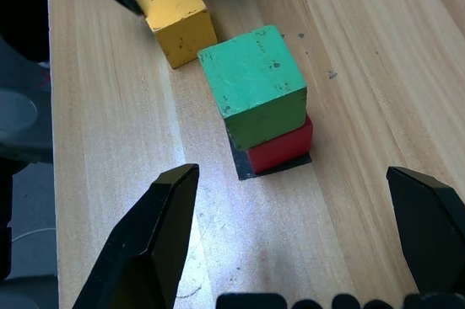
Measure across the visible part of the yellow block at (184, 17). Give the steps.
True size ≈ 3.8 cm
Opposite edges: (154, 33), (206, 7)
Apparent size = sqrt((206 - 154)^2 + (33 - 7)^2) = 58 px
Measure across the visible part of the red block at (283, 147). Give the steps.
True size ≈ 4.2 cm
Opposite edges: (251, 166), (312, 131)
Apparent size = sqrt((312 - 251)^2 + (166 - 131)^2) = 70 px
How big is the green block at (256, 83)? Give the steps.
True size ≈ 5.4 cm
Opposite edges: (238, 37), (278, 136)
Apparent size = sqrt((278 - 238)^2 + (136 - 37)^2) = 107 px
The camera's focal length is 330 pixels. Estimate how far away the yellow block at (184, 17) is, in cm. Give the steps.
Depth = focal length * true size / apparent size = 330 * 3.8 / 58 = 21.6 cm
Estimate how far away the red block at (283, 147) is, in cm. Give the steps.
Depth = focal length * true size / apparent size = 330 * 4.2 / 70 = 19.8 cm
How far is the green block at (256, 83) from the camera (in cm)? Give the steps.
Depth = focal length * true size / apparent size = 330 * 5.4 / 107 = 16.7 cm
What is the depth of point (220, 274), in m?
0.196
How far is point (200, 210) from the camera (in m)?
0.211
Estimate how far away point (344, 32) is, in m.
0.254
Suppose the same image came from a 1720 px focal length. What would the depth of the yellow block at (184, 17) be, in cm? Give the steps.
Depth = focal length * true size / apparent size = 1720 * 3.8 / 58 = 112.7 cm
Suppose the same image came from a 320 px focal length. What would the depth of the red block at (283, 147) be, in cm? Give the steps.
Depth = focal length * true size / apparent size = 320 * 4.2 / 70 = 19.2 cm
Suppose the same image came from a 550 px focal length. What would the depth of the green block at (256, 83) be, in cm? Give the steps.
Depth = focal length * true size / apparent size = 550 * 5.4 / 107 = 27.8 cm
